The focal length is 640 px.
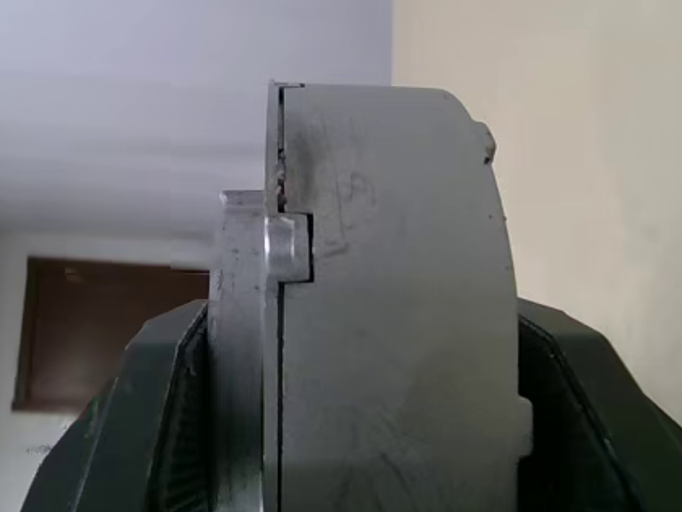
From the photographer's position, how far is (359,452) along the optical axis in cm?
6.8

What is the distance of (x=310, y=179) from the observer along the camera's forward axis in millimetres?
78

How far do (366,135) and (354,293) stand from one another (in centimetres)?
2.3

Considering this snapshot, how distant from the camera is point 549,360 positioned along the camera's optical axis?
0.252 feet

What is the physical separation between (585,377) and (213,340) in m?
0.043

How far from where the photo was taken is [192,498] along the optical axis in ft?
0.232

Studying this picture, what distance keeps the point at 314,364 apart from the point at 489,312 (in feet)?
0.066

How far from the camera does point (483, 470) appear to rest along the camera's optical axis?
0.068 metres

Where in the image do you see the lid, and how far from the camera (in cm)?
(242,410), 7.5 cm

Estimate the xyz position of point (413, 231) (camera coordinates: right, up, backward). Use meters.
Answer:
(0.008, 0.003, -0.076)

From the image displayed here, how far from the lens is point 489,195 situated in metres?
0.080

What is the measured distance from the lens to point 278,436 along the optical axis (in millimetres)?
67

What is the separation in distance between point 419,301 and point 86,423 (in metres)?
0.038

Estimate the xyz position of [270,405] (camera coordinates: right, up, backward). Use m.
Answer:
(-0.008, -0.016, -0.068)

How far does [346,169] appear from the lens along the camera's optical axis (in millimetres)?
80
